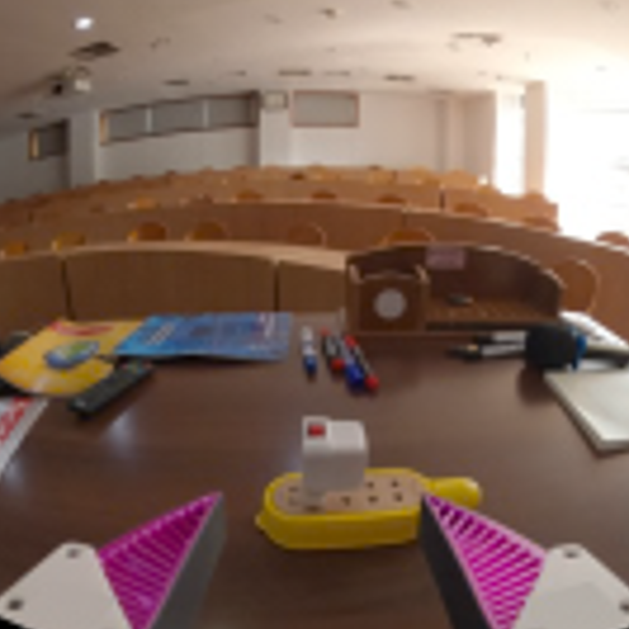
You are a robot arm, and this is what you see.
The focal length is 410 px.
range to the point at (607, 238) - 2.5 meters.
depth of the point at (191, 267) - 2.3 meters.
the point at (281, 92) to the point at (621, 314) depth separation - 4.3 meters.
